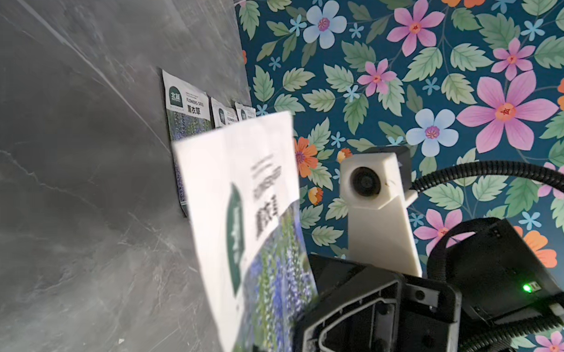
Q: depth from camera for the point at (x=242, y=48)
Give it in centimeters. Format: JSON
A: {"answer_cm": 72.7}
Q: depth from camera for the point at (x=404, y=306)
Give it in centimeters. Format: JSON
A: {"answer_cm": 19.4}
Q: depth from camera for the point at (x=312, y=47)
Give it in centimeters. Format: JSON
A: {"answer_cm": 69.0}
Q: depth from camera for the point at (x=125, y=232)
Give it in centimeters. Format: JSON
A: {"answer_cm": 26.9}
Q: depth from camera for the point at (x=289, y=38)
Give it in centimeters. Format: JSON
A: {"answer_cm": 69.8}
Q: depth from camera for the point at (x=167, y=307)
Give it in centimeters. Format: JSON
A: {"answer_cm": 30.6}
